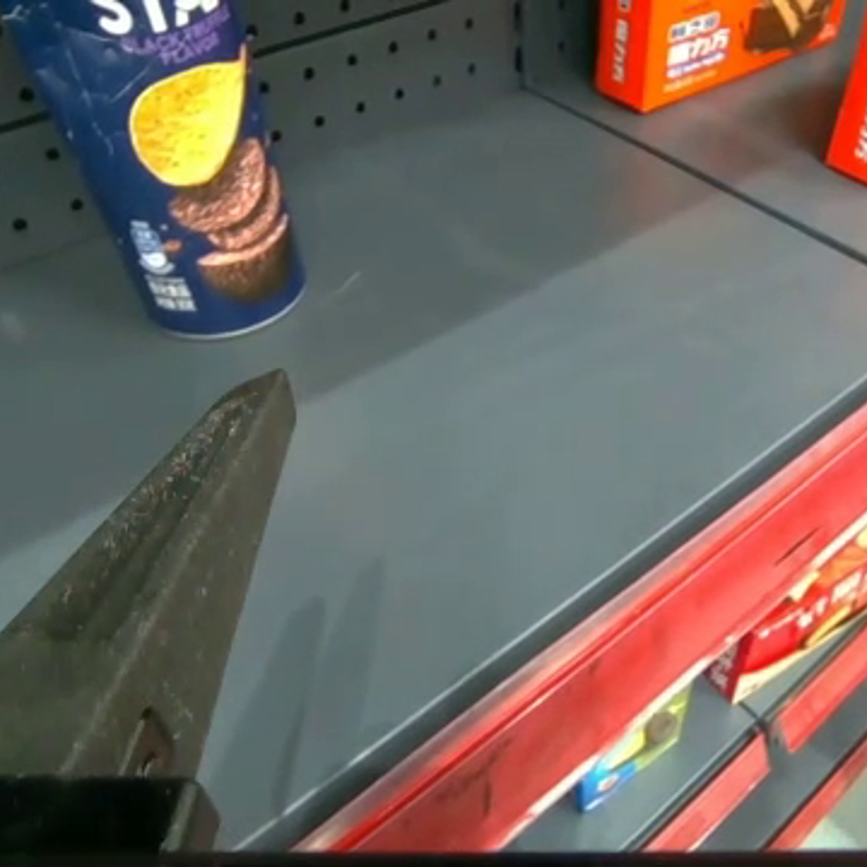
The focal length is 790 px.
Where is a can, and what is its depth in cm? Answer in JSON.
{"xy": [138, 61], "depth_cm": 24.4}
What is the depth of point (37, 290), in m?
0.339
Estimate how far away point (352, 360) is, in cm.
30.7
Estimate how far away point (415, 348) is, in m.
0.311
